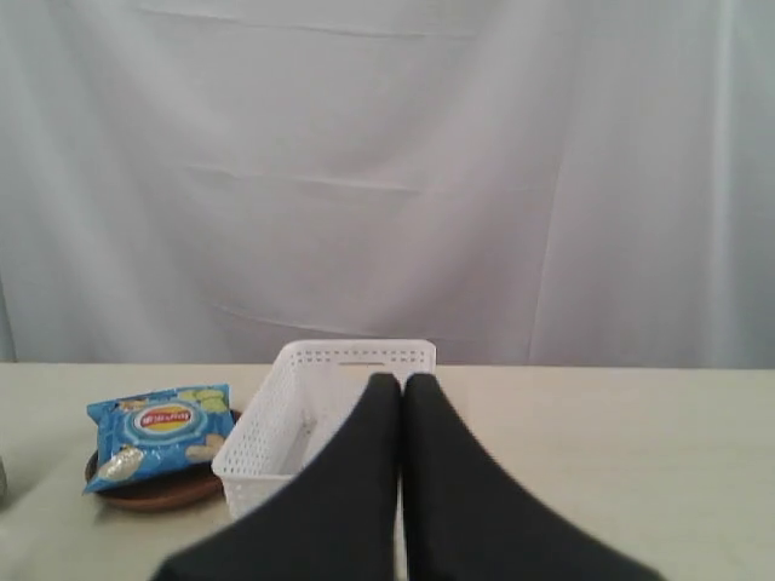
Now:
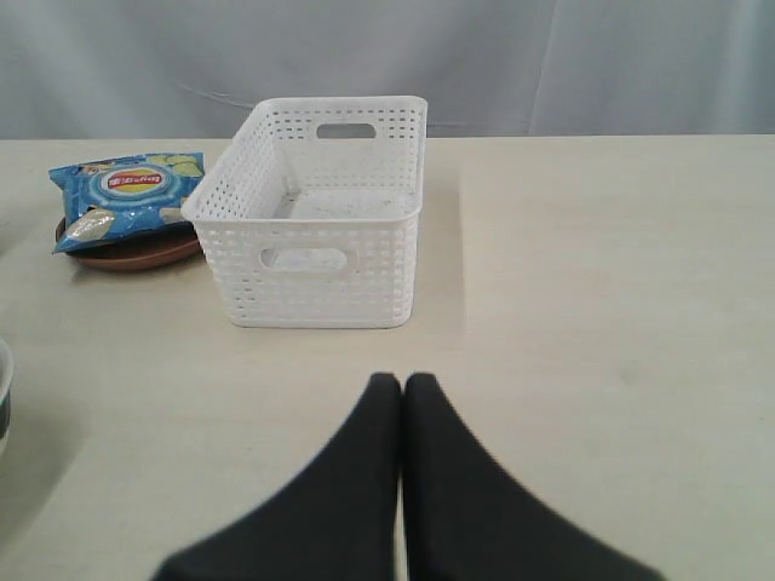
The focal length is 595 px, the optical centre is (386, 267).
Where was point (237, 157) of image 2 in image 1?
[263, 401]
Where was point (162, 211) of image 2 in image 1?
[189, 449]
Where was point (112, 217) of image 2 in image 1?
[141, 456]
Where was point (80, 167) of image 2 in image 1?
[117, 403]
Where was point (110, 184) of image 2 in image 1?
[143, 423]
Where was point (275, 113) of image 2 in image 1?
[298, 353]
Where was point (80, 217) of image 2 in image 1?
[112, 456]
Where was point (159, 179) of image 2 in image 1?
[188, 416]
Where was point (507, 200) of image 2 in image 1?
[512, 435]
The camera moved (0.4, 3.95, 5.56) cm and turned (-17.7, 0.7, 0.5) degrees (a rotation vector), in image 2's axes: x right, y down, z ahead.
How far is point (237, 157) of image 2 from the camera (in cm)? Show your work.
Same point in image 1: (263, 401)
Lens distortion: small
Corrected for the turn = (263, 401) rotated by (17.7, -0.7, -0.5) degrees = (258, 216)
Parallax in y = 216 − 157 = 59 px
Pixels from centre = 216 − 267 = -51 px
Depth = (focal length × move down − pixels from centre × move ahead) ÷ parallax = (595 × 3.95 − (-51) × 5.56) ÷ 59 = (2350.25 − (-283.56)) ÷ 59 = 2633.81 ÷ 59 = 44.6 cm
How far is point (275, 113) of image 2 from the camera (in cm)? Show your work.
Same point in image 1: (298, 353)
Lens distortion: small
Corrected for the turn = (298, 353) rotated by (17.7, -0.7, -0.5) degrees = (290, 168)
Parallax in y = 168 − 113 = 55 px
Pixels from centre = 168 − 267 = -99 px
Depth = (focal length × move down − pixels from centre × move ahead) ÷ parallax = (595 × 3.95 − (-99) × 5.56) ÷ 55 = (2350.25 − (-550.44)) ÷ 55 = 2900.69 ÷ 55 = 52.7 cm
